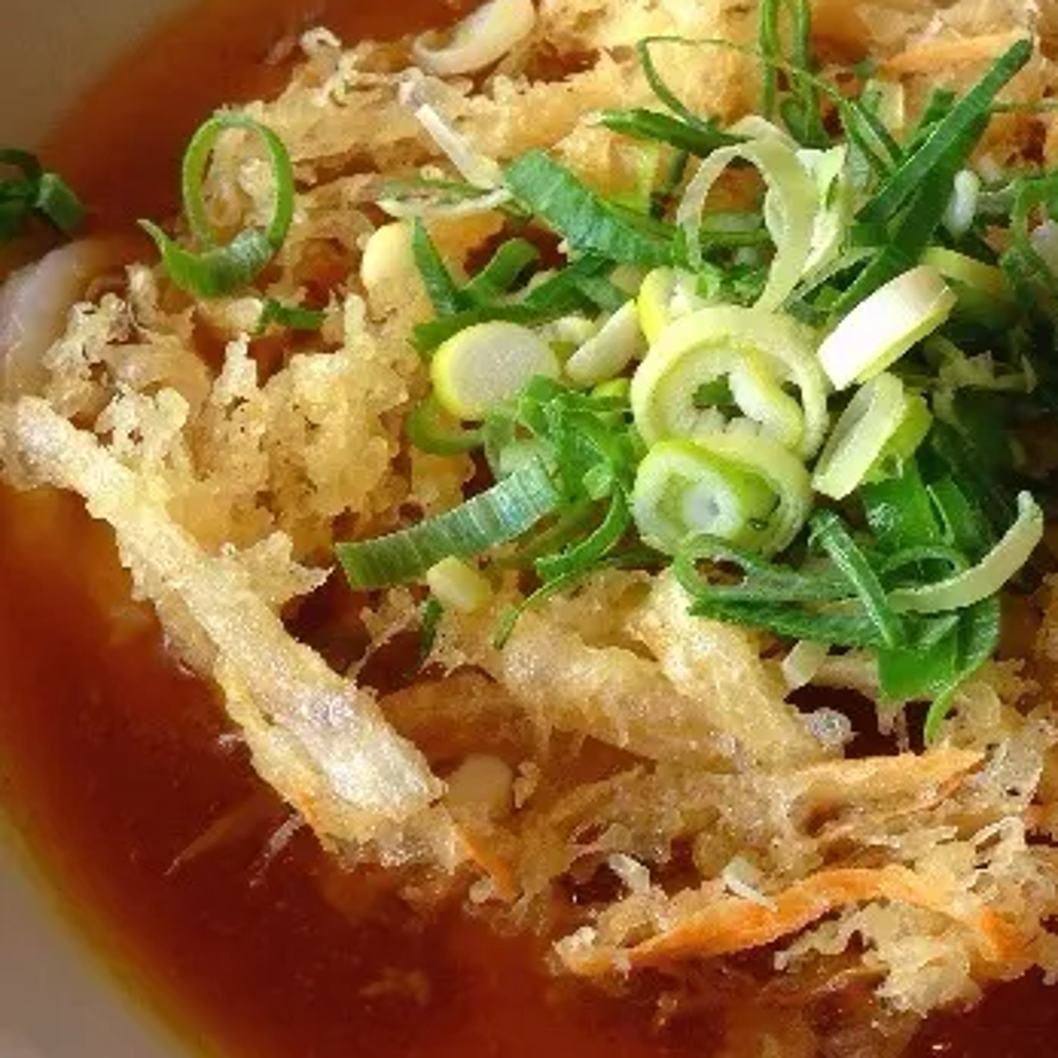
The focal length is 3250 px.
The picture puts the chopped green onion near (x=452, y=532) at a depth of 34.4 cm.
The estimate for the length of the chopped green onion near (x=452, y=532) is 2.4 cm.
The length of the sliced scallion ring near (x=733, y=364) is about 2.0 cm.
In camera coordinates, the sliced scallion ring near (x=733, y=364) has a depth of 34.2 cm.
